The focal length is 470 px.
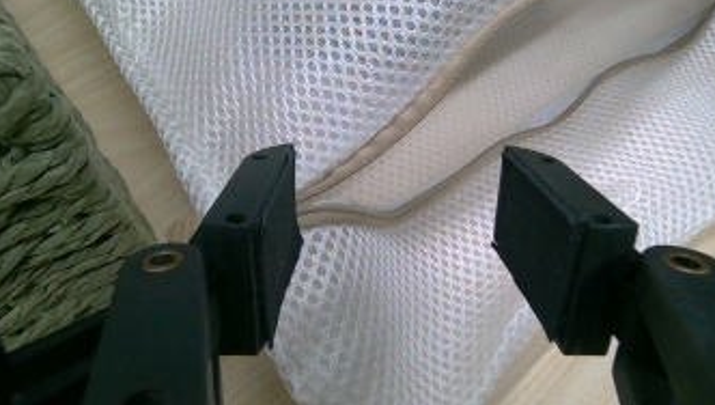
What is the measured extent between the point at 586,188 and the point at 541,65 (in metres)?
0.156

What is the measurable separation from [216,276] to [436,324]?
0.321 ft

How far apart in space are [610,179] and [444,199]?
0.234 ft

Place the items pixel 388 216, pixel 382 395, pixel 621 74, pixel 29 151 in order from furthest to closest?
pixel 621 74
pixel 388 216
pixel 382 395
pixel 29 151

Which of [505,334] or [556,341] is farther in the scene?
[505,334]

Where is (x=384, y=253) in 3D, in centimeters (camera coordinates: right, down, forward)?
(1.0, 1.7, 16.3)

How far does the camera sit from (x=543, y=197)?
87mm

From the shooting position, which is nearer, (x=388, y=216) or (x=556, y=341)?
(x=556, y=341)

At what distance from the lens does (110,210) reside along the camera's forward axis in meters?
0.093

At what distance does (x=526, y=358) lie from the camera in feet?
0.524

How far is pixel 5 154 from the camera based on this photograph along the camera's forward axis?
2.77 inches

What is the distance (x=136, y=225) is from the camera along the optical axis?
0.350 ft

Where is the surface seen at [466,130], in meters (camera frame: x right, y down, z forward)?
(0.047, -0.031, 0.201)

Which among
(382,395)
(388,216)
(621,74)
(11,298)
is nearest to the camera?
(11,298)

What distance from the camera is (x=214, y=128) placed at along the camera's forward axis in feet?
0.537

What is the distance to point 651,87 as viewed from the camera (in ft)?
0.706

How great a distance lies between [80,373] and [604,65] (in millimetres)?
239

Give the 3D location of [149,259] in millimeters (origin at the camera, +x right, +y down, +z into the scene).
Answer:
(-32, 9, 73)

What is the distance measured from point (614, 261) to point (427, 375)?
0.280 ft

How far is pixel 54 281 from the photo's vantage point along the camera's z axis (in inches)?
3.96

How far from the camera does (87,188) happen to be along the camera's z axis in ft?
0.275

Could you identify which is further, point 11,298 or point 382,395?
point 382,395
